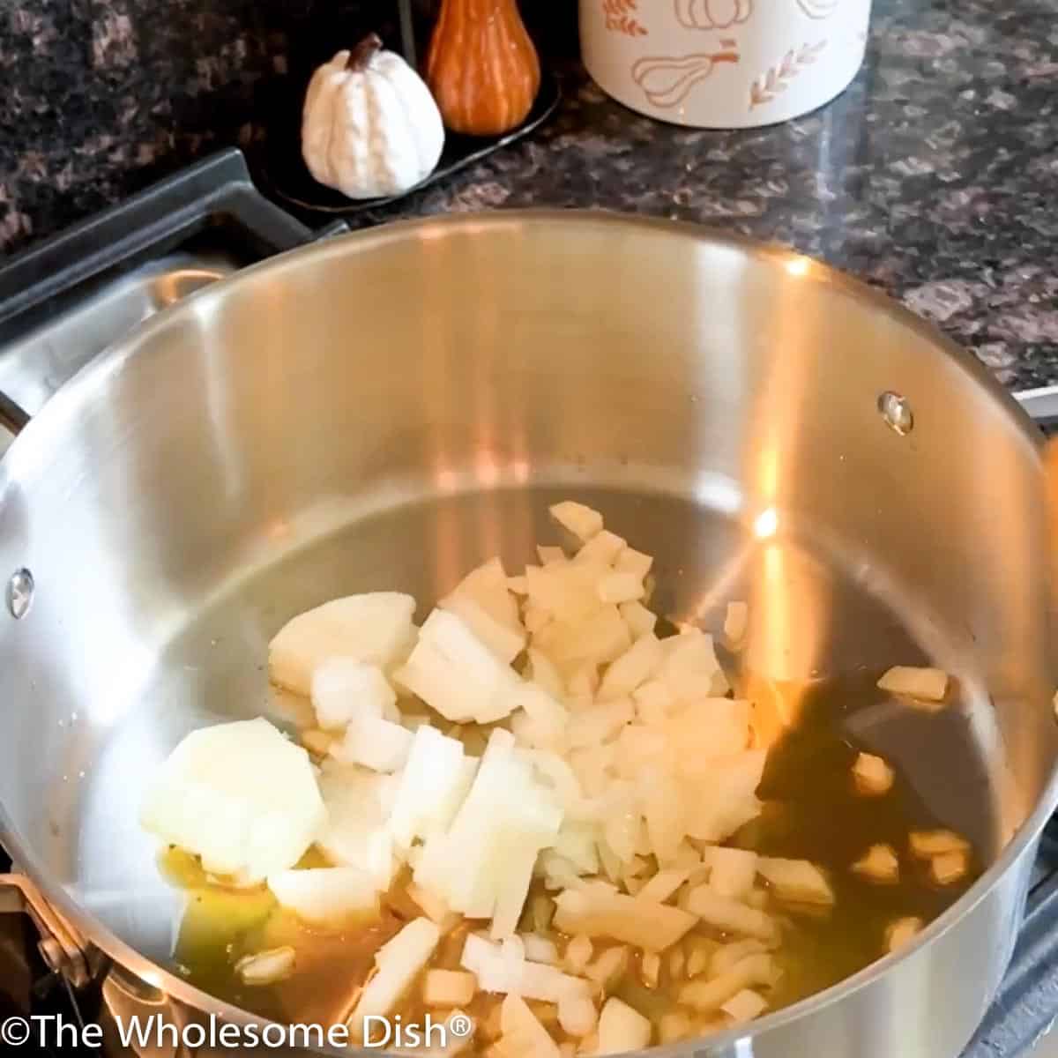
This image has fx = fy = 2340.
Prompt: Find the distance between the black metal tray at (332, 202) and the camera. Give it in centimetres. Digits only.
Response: 114.6

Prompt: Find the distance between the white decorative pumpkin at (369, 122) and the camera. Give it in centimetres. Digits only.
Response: 111.2

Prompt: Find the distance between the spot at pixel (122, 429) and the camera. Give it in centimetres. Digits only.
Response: 100.9

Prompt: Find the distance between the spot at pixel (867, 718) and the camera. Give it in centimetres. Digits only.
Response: 99.7

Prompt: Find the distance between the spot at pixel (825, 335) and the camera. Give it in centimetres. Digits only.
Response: 103.3

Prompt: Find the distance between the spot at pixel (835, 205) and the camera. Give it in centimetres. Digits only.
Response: 115.1

